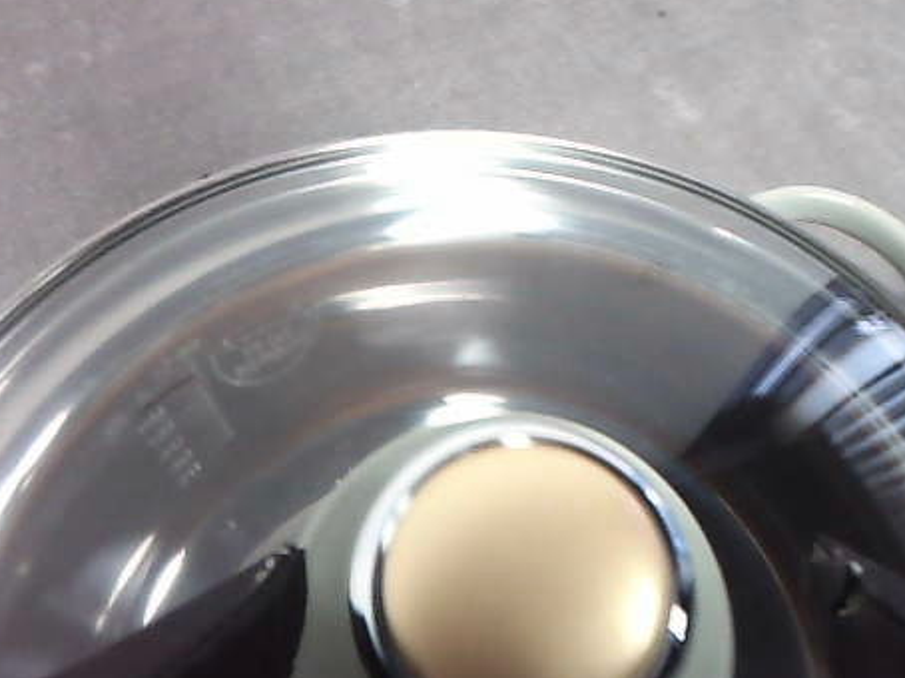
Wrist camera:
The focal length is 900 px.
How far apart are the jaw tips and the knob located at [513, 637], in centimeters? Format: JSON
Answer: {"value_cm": 1.8}
